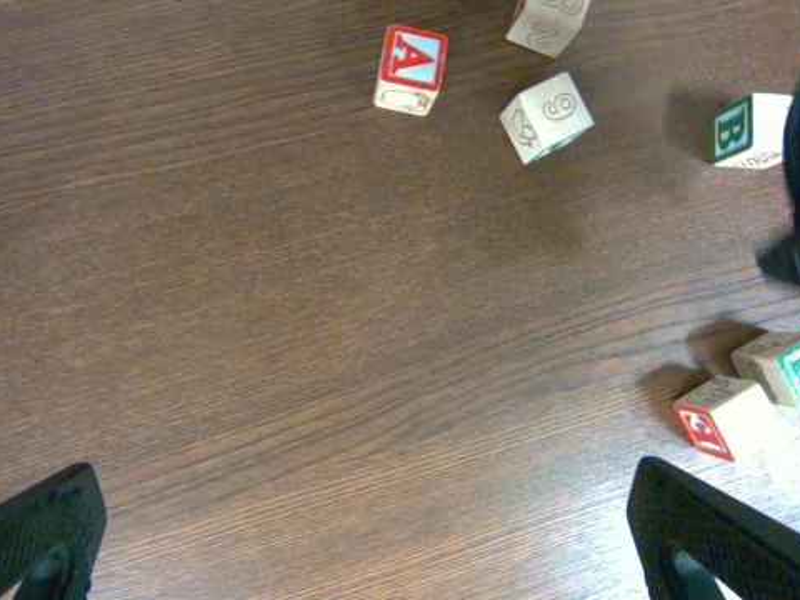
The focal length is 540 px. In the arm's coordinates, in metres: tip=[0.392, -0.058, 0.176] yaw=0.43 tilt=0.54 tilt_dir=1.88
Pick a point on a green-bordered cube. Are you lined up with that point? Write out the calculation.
Green-bordered cube: pixel (789, 360)
Where the gripper would land: (343, 395)
Error right in the picture ≈ 0.222 m
Error up in the picture ≈ 0.019 m
Picture right, in the arm's axes = (cos(yaw), sin(yaw)) = (cos(0.43), sin(0.43)) = (0.909, 0.417)
Picture up, in the arm's axes = (-sin(yaw), cos(yaw)) = (-0.417, 0.909)
Move = error right * picture right + error up * picture up = 0.222 * (0.909, 0.417) + 0.019 * (-0.417, 0.909) = (0.194, 0.110) m
New position = tip + move = (0.392, -0.058) + (0.194, 0.110) = (0.586, 0.052) m
Distance to move = sqrt(0.194^2 + 0.110^2) = 0.223 m
Lined up (within 0.02 m)? 0.223 >= 0.02, so no
